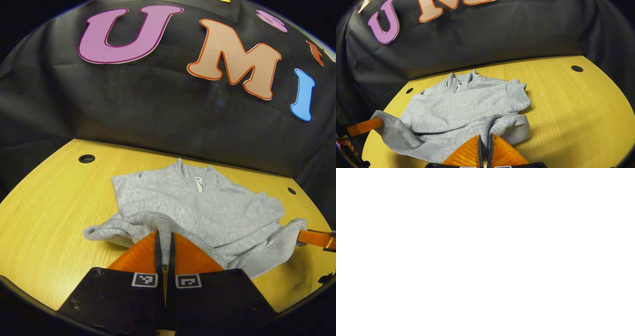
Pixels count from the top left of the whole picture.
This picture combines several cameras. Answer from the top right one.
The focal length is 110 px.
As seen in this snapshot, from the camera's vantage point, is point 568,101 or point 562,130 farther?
point 568,101

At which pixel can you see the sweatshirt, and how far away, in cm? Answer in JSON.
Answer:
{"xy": [458, 114], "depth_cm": 26.8}

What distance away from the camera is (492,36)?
16.36 inches

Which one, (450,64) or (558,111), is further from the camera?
(450,64)

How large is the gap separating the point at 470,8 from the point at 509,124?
0.461 metres

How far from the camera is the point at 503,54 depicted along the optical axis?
46.1 centimetres

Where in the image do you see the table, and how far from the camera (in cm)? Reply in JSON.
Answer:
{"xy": [576, 118], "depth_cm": 19.1}

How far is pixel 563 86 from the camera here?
0.949 feet

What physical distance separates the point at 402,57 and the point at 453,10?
397 millimetres

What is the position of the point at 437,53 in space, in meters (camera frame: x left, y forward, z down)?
(0.227, 0.474, -0.168)

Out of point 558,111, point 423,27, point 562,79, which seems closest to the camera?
point 558,111

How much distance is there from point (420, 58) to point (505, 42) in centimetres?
42.6

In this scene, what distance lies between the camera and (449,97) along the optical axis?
0.340 m

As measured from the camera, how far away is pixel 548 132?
0.633 feet

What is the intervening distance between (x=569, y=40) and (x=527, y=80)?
32.5 centimetres

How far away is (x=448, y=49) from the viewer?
0.461m

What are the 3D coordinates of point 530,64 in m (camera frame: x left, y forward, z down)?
(-0.191, 0.436, -0.094)

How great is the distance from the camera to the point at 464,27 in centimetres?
39.7

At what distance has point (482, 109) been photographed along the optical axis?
0.268m
